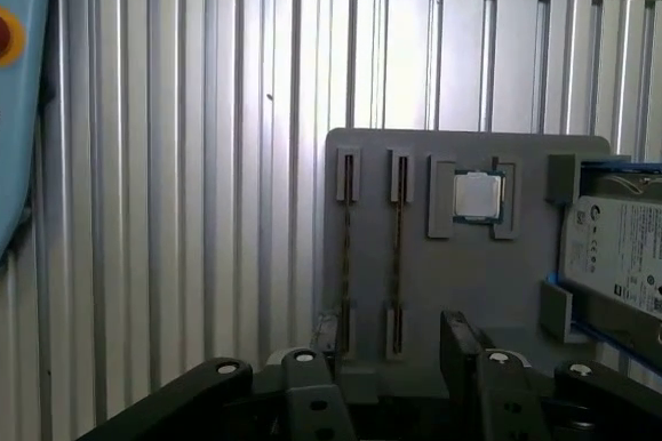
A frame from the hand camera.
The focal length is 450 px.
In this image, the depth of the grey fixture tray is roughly 0.329 meters.
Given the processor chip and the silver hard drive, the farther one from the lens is the processor chip.
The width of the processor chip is 0.032 meters.
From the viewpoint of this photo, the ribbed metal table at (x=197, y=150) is 0.322 meters away.
